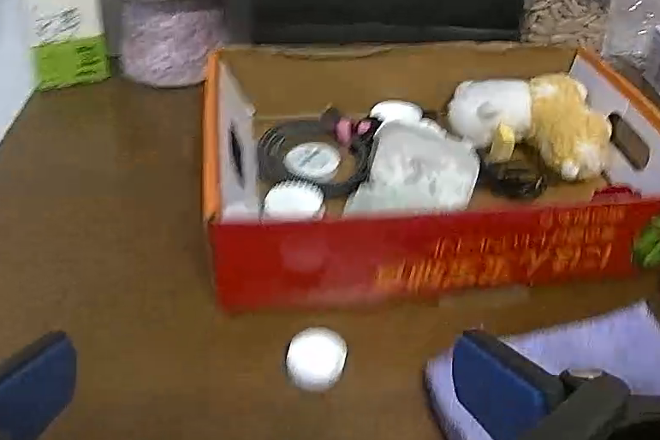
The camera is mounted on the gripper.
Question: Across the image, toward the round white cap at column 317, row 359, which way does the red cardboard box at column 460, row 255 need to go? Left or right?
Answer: left

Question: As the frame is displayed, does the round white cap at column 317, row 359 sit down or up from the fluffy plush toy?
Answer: down

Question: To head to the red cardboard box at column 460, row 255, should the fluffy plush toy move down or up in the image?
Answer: down

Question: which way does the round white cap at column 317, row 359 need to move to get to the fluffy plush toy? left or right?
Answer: right

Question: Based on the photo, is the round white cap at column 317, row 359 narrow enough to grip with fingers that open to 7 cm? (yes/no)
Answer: yes

